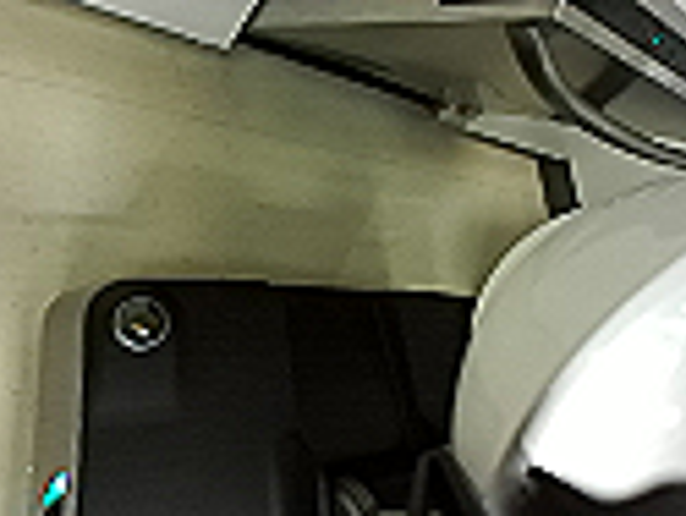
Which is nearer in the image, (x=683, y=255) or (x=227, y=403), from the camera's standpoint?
(x=683, y=255)

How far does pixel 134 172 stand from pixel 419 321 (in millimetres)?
546

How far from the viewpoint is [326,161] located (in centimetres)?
108.9

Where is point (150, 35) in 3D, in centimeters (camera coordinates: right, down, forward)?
(-35.1, -41.0, 95.5)

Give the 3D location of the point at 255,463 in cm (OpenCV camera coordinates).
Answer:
(-9.3, 22.2, 54.8)

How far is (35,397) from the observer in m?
0.742

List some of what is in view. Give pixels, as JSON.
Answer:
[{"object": "white bowl", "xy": [672, 359]}]

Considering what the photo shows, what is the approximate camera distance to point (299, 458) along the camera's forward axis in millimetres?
557

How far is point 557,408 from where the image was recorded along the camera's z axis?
0.439 feet

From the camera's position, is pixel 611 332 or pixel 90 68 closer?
pixel 611 332

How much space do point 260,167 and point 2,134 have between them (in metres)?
0.404

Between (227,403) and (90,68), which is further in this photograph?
(90,68)

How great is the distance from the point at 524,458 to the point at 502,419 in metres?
0.012

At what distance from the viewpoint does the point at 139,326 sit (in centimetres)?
54.6

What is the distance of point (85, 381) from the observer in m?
0.511

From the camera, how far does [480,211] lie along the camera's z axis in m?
1.297

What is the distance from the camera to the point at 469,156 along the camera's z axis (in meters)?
1.335

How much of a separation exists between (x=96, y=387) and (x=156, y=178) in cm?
47.8
